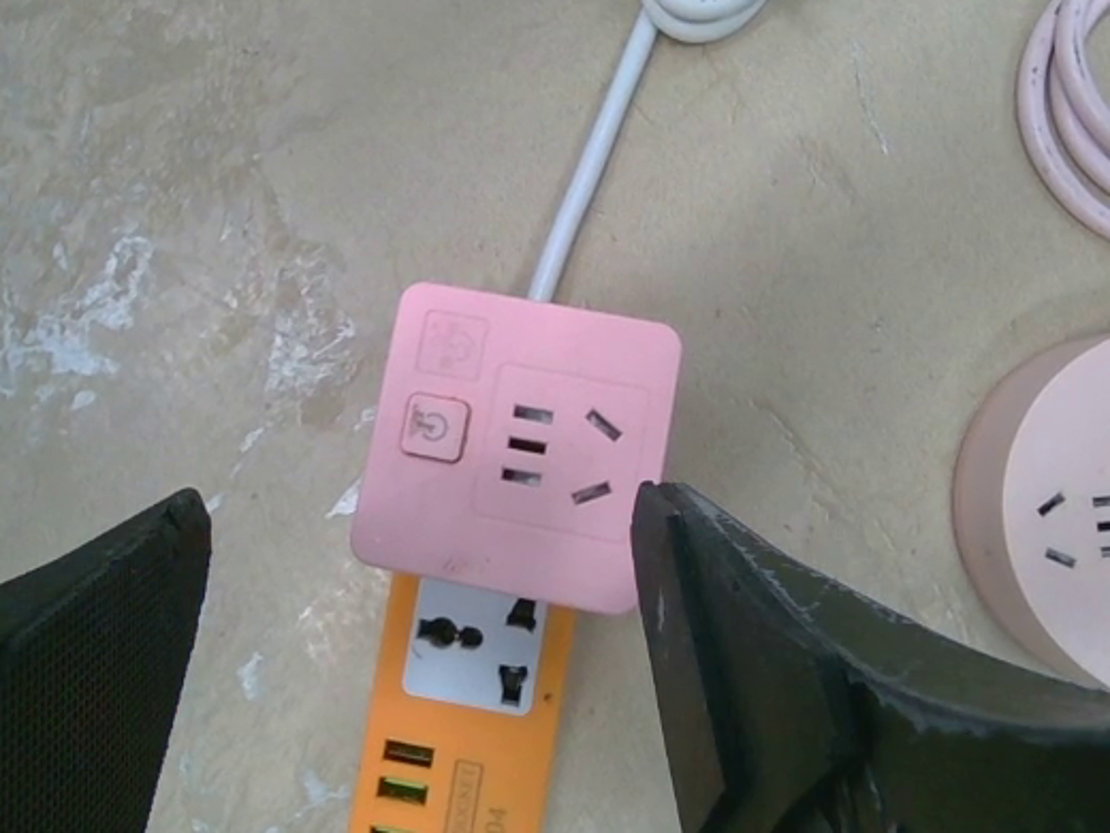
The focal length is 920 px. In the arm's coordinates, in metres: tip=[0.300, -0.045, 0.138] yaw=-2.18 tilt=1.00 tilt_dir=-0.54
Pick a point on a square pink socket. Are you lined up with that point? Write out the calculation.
Square pink socket: at (528, 385)
Where the gripper would land, going straight down: (458, 498)
Error right in the image ≈ 0.013 m
Error up in the image ≈ 0.023 m
Image right, in the arm's axes = (cos(yaw), sin(yaw)) = (cos(-2.18), sin(-2.18)) = (-0.572, -0.820)
Image up, in the arm's axes = (-sin(yaw), cos(yaw)) = (0.820, -0.572)
Move = error right × image right + error up × image up = 0.013 × (-0.572, -0.820) + 0.023 × (0.820, -0.572) = (0.011, -0.024) m
New position = tip + move = (0.300, -0.045) + (0.011, -0.024) = (0.311, -0.069) m
Distance to move = √(0.011² + (-0.024)²) = 0.026 m
Lined up (within 0.02 m)? 0.026 ≥ 0.02, so no
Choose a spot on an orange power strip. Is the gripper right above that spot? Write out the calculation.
Orange power strip: at (453, 778)
Where the gripper would land, going straight down: (458, 498)
Error right in the image ≈ -0.008 m
Error up in the image ≈ -0.070 m
Image right, in the arm's axes = (cos(yaw), sin(yaw)) = (cos(-2.18), sin(-2.18)) = (-0.572, -0.820)
Image up, in the arm's axes = (-sin(yaw), cos(yaw)) = (0.820, -0.572)
Move = error right × image right + error up × image up = -0.008 × (-0.572, -0.820) + (-0.070) × (0.820, -0.572) = (-0.053, 0.047) m
New position = tip + move = (0.300, -0.045) + (-0.053, 0.047) = (0.247, 0.002) m
Distance to move = √((-0.053)² + 0.047²) = 0.071 m
Lined up (within 0.02 m)? 0.071 ≥ 0.02, so no
